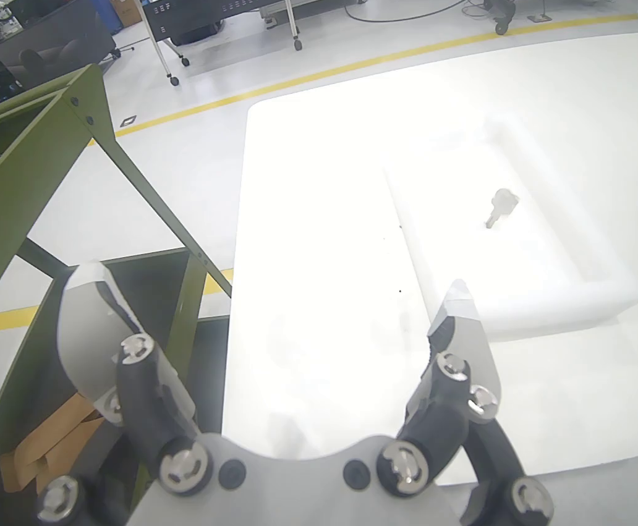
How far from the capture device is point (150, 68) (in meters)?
2.969

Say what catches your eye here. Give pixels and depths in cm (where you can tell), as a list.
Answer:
- shallow white foam tray [570,298]: 24.5 cm
- small silver key [501,206]
- olive-green metal frame cart [8,191]: 24.4 cm

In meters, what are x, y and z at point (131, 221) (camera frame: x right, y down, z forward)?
(-1.026, -0.229, 1.543)

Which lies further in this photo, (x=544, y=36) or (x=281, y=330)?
(x=544, y=36)

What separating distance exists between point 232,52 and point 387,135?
9.855 ft

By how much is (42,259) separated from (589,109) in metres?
1.026

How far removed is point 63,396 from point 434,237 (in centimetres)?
69.1

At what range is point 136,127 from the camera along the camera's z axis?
2.208m

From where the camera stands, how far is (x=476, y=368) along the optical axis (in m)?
0.092

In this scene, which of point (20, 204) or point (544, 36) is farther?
point (544, 36)

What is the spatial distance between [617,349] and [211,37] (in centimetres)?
411.9

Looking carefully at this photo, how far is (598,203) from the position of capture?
329mm

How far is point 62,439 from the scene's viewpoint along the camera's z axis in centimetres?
43.5

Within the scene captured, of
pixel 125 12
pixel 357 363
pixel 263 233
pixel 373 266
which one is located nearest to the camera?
pixel 357 363

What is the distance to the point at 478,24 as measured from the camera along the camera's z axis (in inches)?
80.46

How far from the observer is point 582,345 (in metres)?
0.259

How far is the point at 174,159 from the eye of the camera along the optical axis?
5.899ft

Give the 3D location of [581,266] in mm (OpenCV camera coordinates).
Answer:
(243, 3, 276)
